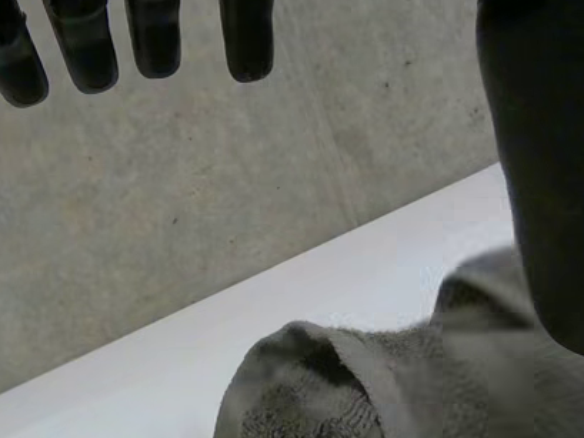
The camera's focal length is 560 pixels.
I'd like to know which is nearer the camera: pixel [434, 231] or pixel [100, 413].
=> pixel [100, 413]
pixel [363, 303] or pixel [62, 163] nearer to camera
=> pixel [363, 303]
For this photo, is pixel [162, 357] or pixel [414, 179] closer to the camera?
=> pixel [162, 357]
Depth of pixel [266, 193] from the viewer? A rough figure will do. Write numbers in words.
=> sixty-eight centimetres
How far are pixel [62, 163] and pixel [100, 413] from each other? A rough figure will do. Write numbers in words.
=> twenty-eight centimetres
